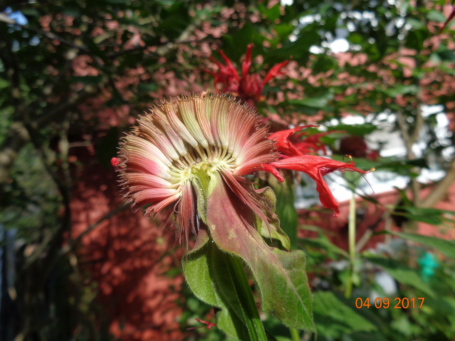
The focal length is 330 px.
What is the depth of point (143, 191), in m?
0.065
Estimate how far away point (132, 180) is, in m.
0.064
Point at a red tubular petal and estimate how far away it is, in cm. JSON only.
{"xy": [317, 174], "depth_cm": 6.8}
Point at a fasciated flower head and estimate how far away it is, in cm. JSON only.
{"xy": [209, 156], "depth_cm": 6.7}
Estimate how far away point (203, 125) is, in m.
0.065
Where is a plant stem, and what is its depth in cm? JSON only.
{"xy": [351, 244], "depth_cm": 17.2}
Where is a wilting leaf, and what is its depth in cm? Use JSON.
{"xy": [261, 258], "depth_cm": 5.9}
